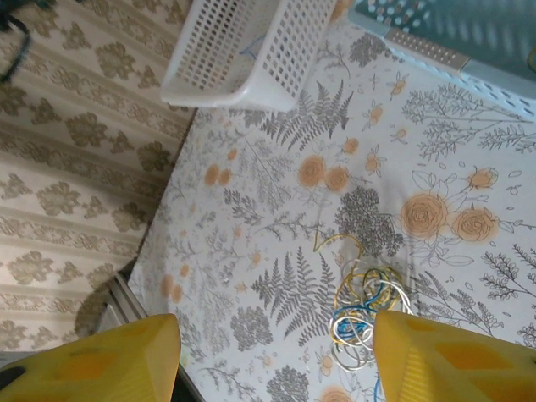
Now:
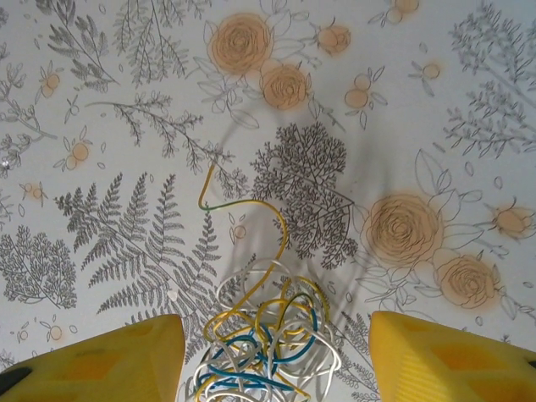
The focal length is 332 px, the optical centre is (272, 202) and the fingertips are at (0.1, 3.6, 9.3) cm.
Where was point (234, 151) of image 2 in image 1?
[324, 220]
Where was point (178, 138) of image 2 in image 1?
[297, 228]
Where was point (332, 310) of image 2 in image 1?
[404, 278]
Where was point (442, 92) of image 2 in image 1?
[410, 139]
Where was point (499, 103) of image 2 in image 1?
[441, 128]
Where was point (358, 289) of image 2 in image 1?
[413, 259]
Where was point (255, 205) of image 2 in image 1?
[343, 241]
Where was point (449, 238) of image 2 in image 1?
[450, 206]
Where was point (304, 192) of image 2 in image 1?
[364, 222]
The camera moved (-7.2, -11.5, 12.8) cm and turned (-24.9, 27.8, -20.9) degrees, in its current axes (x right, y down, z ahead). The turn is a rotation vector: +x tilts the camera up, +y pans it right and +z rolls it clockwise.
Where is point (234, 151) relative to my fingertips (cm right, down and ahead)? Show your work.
In image 1: (324, 220)
Lens distortion: small
With the camera's turn undone = (324, 220) rotated by (24.9, -27.8, 20.9) degrees = (176, 55)
Shift in y = 55 - 151 = -96 px
Pixels from centre = 55 - 202 = -147 px
Depth = (focal length * move down - pixels from centre * move ahead) / shift = (332 * (-11.5) - (-147) * 12.8) / (-96) = (-3818 - (-1881.6)) / (-96) = -1936.4 / (-96) = 20.2 cm
Right of the camera = (x - centre x) * depth / focal length = (234 - 272) * 20.2 / 332 = -2.3 cm
Down from the camera = (y - centre y) * depth / focal length = (151 - 202) * 20.2 / 332 = -3.1 cm
Offset = (right, down, depth) - fingertips = (-2.3, -3.1, 20.2) - (0.1, 3.6, 9.3) = (-2.4, -6.7, 10.9) cm
Between the fingers? no
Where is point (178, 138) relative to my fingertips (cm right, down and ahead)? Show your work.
In image 1: (297, 228)
Lens distortion: small
With the camera's turn undone = (297, 228) rotated by (24.9, -27.8, 20.9) degrees = (142, 49)
Shift in y = 49 - 138 = -89 px
Pixels from centre = 49 - 202 = -153 px
Depth = (focal length * move down - pixels from centre * move ahead) / shift = (332 * (-11.5) - (-153) * 12.8) / (-89) = (-3818 - (-1958.4)) / (-89) = -1859.6 / (-89) = 20.9 cm
Right of the camera = (x - centre x) * depth / focal length = (178 - 272) * 20.9 / 332 = -5.9 cm
Down from the camera = (y - centre y) * depth / focal length = (138 - 202) * 20.9 / 332 = -4.0 cm
Offset = (right, down, depth) - fingertips = (-5.9, -4.0, 20.9) - (0.1, 3.6, 9.3) = (-6.0, -7.6, 11.6) cm
Between the fingers? no
